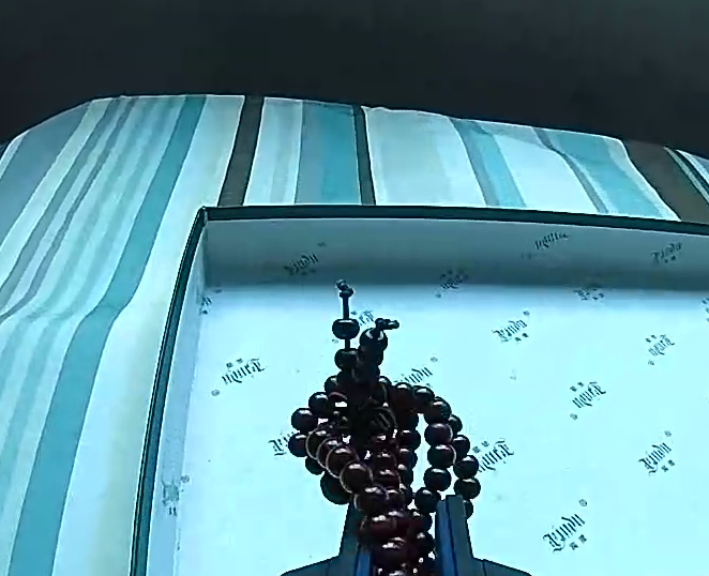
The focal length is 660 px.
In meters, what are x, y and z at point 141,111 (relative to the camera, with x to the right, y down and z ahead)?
(-0.179, -0.150, 0.521)

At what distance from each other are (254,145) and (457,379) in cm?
27.6

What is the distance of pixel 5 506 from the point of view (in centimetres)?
22.0

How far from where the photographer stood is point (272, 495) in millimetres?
232

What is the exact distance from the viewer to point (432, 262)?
0.34m

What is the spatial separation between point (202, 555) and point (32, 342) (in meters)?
0.14

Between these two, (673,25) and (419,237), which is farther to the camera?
(673,25)

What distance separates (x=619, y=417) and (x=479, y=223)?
119 mm

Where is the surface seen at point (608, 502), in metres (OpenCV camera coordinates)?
(0.099, 0.082, 0.233)

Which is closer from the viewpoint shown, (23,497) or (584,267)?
(23,497)

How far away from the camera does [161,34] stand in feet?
2.33

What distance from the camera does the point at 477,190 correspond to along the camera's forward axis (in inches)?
16.26

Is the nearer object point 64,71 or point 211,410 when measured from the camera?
point 211,410

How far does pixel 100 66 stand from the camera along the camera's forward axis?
733 mm

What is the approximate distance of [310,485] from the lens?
236 mm

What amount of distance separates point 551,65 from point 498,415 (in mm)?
591

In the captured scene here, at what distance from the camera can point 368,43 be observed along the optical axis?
0.72m

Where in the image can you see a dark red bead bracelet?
(380,428)
